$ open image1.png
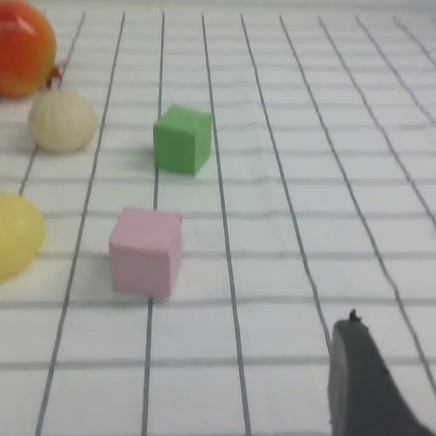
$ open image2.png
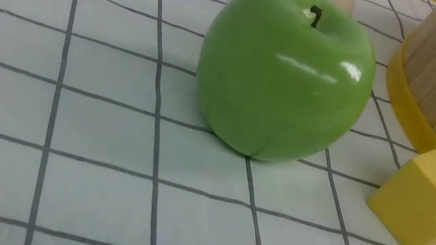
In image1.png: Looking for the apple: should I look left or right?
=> left
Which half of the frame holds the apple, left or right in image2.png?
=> right
